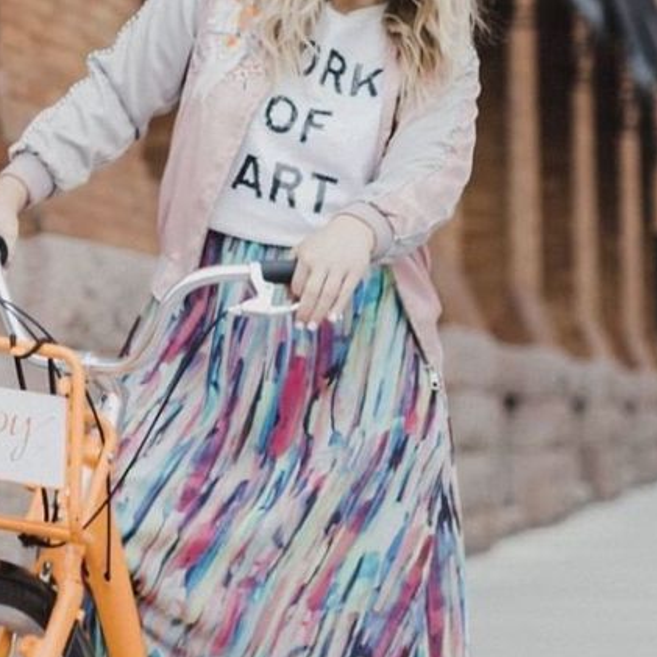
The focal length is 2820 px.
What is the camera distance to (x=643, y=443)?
2764cm

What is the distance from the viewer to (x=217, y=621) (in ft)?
14.4

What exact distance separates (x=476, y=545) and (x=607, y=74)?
10151 millimetres

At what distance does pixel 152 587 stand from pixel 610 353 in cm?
2167

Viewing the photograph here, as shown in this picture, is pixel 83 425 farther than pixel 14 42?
No

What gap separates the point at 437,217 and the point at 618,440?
2111 centimetres

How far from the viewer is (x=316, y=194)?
4.51 meters

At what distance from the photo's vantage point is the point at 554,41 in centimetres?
2235

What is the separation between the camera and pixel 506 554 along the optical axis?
17009 millimetres

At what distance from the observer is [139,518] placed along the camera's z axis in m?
4.39

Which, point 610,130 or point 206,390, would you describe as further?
point 610,130

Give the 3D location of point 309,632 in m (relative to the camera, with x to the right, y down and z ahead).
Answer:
(-0.03, 0.48, 4.43)

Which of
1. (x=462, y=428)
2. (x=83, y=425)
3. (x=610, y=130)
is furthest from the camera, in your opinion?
(x=610, y=130)

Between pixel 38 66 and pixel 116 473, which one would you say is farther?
pixel 38 66

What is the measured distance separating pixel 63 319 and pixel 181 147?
4.44 m

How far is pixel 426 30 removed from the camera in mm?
4529

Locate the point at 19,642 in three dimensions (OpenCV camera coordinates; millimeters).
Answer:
(-457, 464, 4167)

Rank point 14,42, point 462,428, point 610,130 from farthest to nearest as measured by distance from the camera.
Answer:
1. point 610,130
2. point 462,428
3. point 14,42

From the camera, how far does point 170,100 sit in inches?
186

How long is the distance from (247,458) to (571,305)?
18911 millimetres

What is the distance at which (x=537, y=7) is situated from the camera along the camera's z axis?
21912mm

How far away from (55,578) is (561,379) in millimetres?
16621

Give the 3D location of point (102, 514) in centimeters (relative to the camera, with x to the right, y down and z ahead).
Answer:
(-34, 28, 427)
